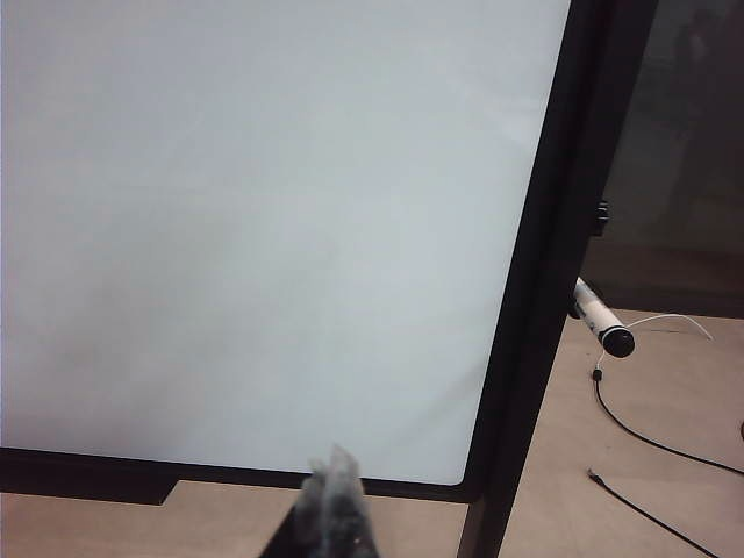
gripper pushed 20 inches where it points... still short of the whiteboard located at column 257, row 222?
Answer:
no
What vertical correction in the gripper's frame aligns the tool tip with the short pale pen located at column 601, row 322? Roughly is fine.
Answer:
down by 8 centimeters
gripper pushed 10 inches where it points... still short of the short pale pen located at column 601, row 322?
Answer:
no
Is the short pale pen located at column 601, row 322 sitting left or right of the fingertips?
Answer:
right
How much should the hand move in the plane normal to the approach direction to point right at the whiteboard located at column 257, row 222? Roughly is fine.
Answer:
left by 7 centimeters, down by 5 centimeters
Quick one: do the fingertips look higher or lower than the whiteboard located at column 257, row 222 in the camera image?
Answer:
lower
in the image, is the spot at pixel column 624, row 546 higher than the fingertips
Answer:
no
